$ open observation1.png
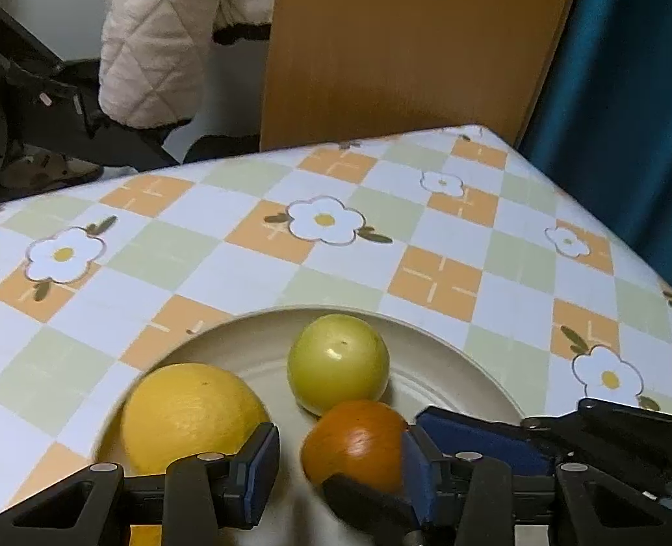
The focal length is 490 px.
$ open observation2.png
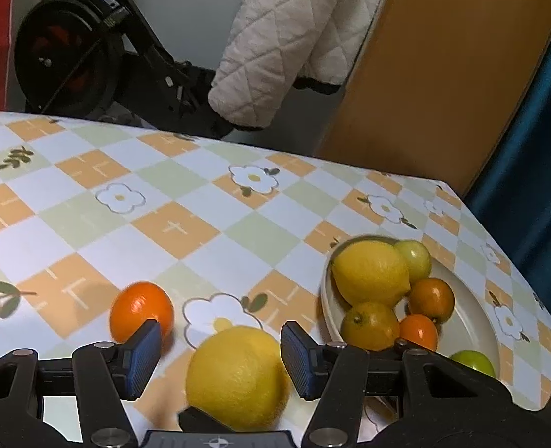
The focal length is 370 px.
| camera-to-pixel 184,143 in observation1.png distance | 112.7 centimetres |
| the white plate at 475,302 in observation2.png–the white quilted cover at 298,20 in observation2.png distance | 61.5 centimetres |
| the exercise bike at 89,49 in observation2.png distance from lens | 92.2 centimetres |
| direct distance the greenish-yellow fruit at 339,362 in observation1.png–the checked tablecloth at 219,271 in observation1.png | 12.2 centimetres |
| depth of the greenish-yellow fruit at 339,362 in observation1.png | 19.9 centimetres |
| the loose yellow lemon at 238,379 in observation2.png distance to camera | 16.0 centimetres |
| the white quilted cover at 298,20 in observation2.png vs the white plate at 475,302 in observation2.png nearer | the white plate |
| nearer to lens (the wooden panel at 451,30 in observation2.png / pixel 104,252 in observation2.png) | pixel 104,252 in observation2.png |
